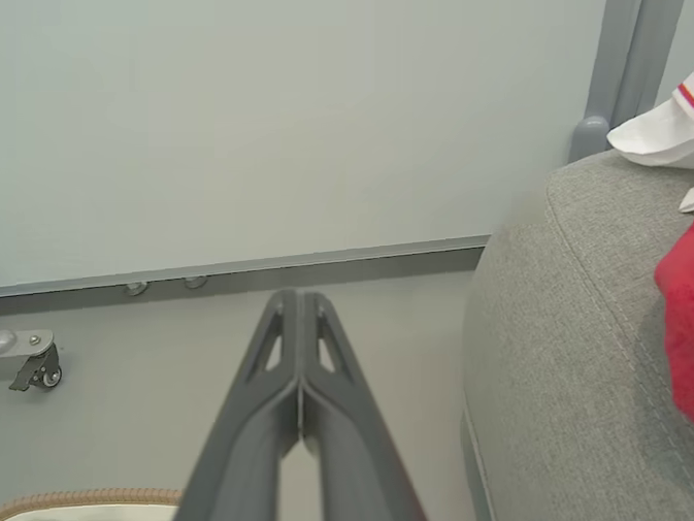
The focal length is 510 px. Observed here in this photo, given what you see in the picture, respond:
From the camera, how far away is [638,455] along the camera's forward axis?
231 mm

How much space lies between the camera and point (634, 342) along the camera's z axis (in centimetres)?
26.0

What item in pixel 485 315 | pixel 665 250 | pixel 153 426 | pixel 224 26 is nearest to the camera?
pixel 665 250

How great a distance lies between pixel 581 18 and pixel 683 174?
0.319 metres

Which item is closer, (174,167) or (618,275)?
(618,275)

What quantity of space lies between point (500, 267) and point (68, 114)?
527 millimetres

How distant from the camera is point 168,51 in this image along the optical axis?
0.547 metres

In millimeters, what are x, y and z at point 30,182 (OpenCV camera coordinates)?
(-429, -107, 633)

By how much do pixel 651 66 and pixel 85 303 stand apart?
86.7cm

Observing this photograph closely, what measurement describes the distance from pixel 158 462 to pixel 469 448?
0.360 m

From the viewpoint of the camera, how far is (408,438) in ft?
1.924

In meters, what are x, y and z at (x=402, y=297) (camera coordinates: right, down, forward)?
(0.080, 0.056, 0.766)

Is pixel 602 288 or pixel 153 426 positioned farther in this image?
pixel 153 426

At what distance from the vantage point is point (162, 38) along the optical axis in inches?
21.18

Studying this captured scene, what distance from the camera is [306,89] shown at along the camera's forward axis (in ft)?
1.929

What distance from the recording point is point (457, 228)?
2.383 ft

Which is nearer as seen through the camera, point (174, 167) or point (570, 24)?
point (570, 24)

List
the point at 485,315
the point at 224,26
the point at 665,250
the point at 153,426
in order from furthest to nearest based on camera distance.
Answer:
1. the point at 153,426
2. the point at 224,26
3. the point at 485,315
4. the point at 665,250

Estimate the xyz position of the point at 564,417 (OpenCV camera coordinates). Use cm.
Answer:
(11.1, 8.1, 27.5)

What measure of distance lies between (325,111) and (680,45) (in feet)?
1.284

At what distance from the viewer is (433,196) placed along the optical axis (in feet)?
2.267

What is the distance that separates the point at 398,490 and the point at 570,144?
0.669m

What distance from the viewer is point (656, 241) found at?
292 millimetres
